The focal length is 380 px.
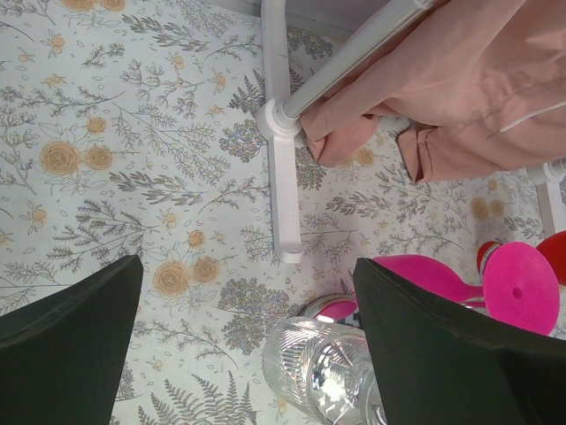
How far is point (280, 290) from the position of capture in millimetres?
478

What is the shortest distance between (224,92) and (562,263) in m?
0.485

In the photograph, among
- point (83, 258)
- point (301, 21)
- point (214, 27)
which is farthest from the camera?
point (301, 21)

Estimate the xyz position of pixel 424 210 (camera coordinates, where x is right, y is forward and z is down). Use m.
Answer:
(0.213, 0.590, -0.003)

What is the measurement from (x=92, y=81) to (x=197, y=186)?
0.172 meters

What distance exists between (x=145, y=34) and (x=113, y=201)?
0.215 m

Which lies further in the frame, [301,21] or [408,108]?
[301,21]

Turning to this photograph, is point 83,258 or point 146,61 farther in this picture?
point 146,61

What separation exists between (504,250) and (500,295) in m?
0.034

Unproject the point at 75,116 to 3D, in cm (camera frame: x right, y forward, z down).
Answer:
(-23.6, 41.4, -10.9)

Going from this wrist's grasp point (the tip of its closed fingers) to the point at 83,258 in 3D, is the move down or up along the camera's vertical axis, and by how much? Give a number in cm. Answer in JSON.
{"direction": "down", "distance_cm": 3.0}

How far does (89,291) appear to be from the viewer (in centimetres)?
10.0

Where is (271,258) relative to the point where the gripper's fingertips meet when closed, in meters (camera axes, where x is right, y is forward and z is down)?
(-0.002, 0.331, 0.038)

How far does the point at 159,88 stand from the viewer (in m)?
0.459

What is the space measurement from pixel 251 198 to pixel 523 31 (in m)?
0.312

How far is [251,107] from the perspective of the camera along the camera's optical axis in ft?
1.655

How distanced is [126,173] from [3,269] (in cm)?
15.9

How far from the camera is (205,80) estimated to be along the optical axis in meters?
0.485

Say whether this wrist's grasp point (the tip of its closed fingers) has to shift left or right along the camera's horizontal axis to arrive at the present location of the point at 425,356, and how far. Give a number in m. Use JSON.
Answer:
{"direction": "right", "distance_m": 0.047}

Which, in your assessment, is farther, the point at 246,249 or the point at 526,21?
the point at 246,249

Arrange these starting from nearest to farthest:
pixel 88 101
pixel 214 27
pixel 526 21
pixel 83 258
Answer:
pixel 526 21
pixel 83 258
pixel 88 101
pixel 214 27

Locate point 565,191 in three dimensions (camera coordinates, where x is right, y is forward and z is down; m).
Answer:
(0.512, 0.726, -0.037)

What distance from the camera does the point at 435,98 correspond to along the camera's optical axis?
37.0 cm

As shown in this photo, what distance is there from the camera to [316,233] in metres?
0.511

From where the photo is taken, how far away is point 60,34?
0.422m

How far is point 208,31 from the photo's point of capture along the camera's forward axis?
498 mm

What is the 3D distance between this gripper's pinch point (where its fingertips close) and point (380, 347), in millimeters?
56
